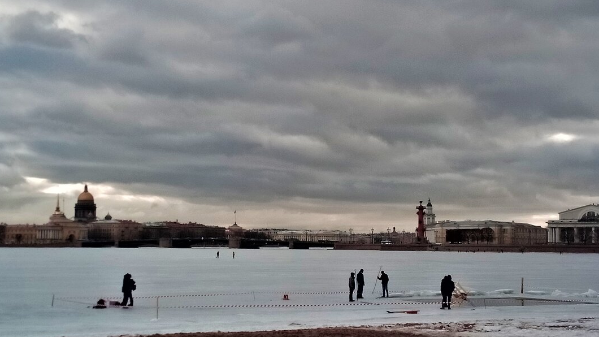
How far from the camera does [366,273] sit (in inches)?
1855

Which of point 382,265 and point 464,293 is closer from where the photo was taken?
point 464,293

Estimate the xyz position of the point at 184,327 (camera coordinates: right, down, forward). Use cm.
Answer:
(-290, 399, 1894)

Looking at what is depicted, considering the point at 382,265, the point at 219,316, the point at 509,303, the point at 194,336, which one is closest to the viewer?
the point at 194,336

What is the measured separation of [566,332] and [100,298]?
17.0 m

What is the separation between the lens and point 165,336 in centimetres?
1708

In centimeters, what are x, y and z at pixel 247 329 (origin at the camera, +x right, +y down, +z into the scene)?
(-129, 397, 1850)

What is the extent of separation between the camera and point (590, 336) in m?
17.1

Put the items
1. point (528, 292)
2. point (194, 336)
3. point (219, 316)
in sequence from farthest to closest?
point (528, 292), point (219, 316), point (194, 336)

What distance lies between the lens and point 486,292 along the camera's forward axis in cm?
3019

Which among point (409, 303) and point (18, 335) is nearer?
point (18, 335)

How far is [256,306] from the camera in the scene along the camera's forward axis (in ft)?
79.7

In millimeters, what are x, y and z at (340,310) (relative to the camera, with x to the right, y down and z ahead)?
(1275, 4420, 23313)

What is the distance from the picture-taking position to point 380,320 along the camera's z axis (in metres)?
20.5

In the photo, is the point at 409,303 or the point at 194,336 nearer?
the point at 194,336

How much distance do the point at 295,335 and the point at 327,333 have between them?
82cm

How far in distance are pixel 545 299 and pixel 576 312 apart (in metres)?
4.40

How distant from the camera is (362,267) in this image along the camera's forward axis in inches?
2340

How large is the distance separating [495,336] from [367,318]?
191 inches

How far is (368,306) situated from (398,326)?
5.74m

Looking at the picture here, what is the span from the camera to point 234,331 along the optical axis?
1808 cm

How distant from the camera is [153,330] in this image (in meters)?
18.3

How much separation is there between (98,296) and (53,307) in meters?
4.51
